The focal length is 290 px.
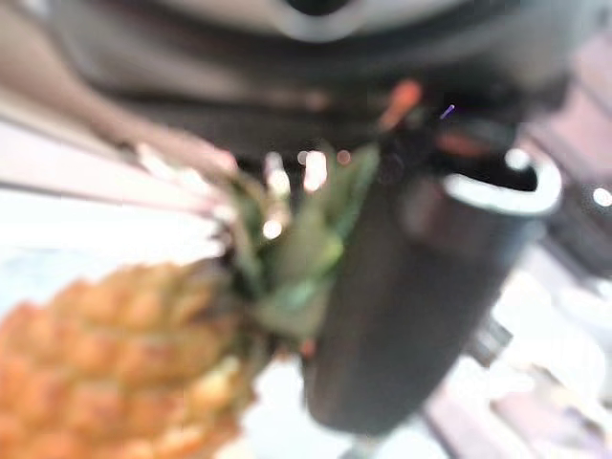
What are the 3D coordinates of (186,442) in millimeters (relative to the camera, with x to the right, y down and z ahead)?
(-43, 65, 94)

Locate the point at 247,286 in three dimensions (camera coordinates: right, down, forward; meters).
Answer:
(-0.024, 0.015, 0.098)

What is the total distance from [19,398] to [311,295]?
85 millimetres

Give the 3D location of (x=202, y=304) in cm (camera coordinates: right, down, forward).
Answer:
(-3.9, 2.1, 9.6)

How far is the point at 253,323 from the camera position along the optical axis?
0.098 m

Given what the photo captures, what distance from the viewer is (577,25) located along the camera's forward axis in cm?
3.9

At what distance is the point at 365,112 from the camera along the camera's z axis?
2.16 inches

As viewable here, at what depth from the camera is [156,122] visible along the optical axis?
0.207ft

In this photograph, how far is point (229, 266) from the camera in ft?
0.339

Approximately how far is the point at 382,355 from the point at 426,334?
0.013 m

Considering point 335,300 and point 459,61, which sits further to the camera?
point 335,300

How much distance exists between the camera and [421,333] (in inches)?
2.61

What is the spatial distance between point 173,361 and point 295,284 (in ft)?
0.140

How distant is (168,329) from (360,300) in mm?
61

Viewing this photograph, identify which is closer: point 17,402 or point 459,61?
point 459,61

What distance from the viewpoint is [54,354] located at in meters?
0.086

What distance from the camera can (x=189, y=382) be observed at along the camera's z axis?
0.298ft

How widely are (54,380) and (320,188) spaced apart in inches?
3.67

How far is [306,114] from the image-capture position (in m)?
0.056

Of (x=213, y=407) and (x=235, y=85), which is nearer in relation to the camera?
(x=235, y=85)
